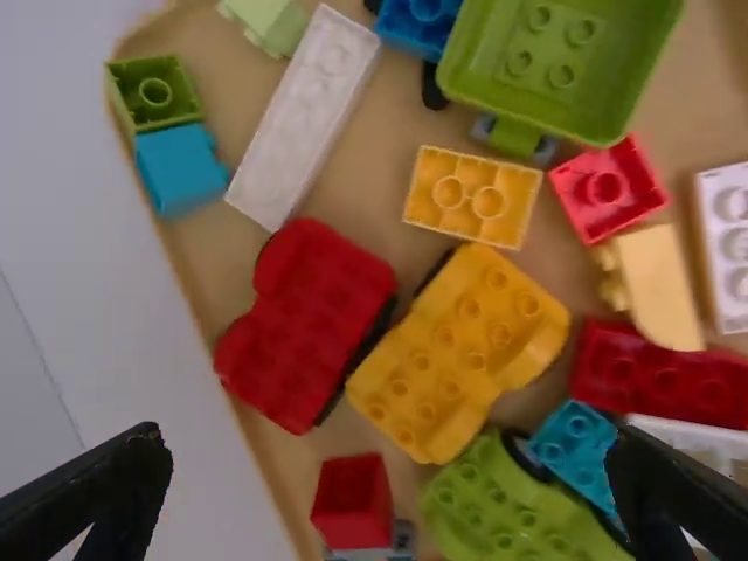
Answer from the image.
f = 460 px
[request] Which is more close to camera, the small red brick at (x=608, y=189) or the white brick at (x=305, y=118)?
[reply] small red brick
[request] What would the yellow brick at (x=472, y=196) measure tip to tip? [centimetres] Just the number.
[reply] 4.9
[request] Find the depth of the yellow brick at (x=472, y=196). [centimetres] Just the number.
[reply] 18.2
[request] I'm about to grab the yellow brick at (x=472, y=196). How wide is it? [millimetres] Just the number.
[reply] 33
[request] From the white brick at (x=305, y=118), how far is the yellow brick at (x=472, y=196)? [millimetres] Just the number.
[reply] 82
